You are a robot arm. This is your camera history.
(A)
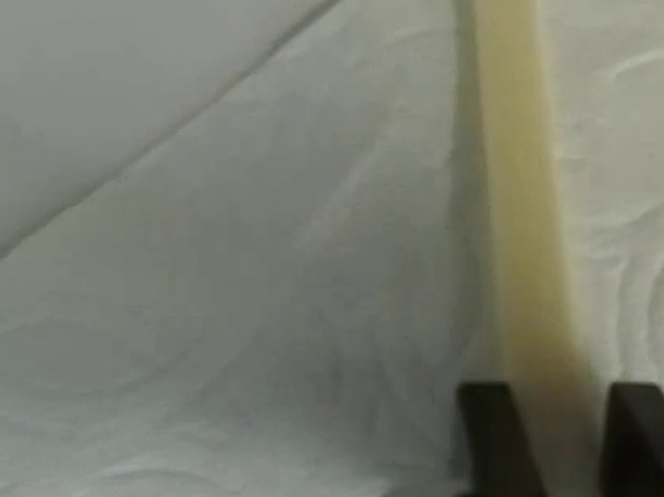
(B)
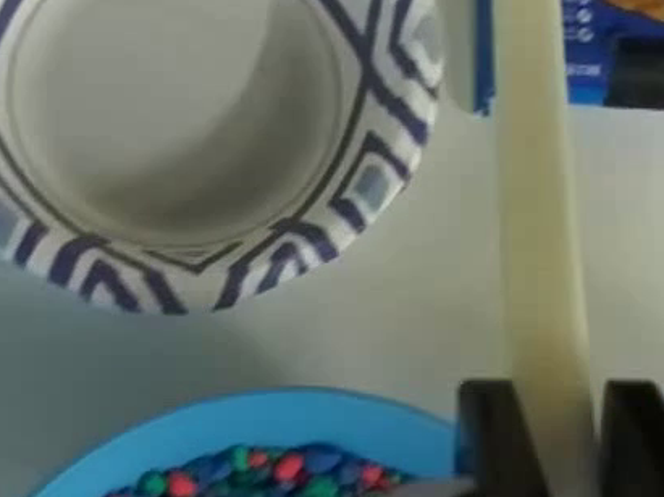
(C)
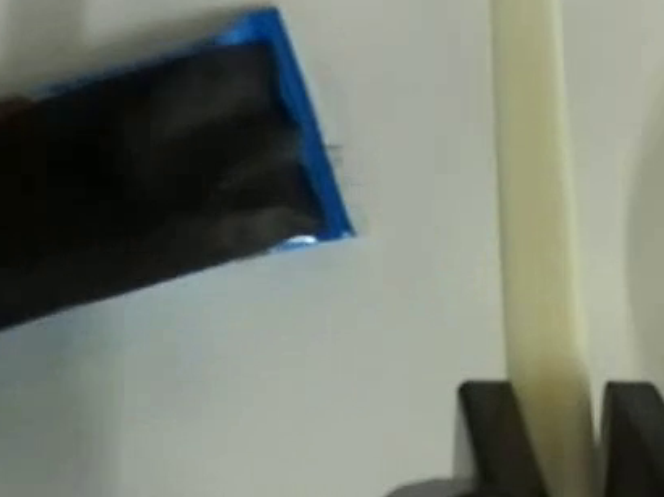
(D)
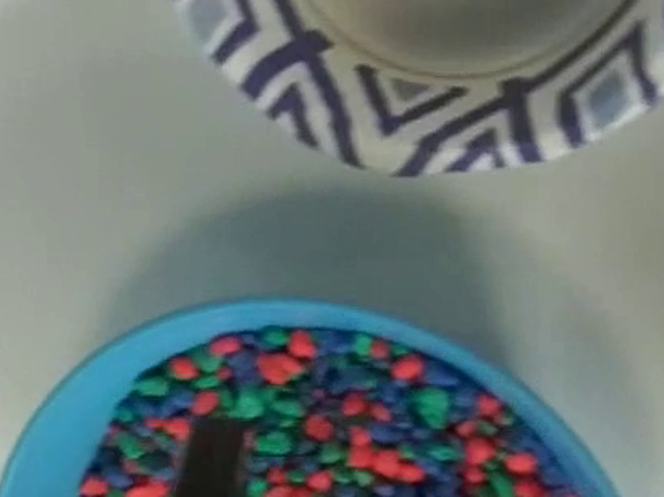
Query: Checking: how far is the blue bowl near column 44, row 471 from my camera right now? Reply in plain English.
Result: 31.8 cm.
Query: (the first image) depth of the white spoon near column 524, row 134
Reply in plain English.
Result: 18.4 cm or so.
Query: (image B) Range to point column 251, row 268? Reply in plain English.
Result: Estimated at 32.4 cm.
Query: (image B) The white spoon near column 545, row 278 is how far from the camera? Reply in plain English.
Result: 17.8 cm.
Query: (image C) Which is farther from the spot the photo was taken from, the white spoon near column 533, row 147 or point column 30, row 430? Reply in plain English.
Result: Point column 30, row 430 lies farther out.
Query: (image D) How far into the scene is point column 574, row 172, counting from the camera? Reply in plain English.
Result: 32.4 cm, roughly.
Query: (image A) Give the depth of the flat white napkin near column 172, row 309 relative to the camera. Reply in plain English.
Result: It's 18.3 cm away.
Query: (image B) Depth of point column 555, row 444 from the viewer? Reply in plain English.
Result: Roughly 16.6 cm.
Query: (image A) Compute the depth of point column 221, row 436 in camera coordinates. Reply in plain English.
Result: The depth is 17.7 cm.
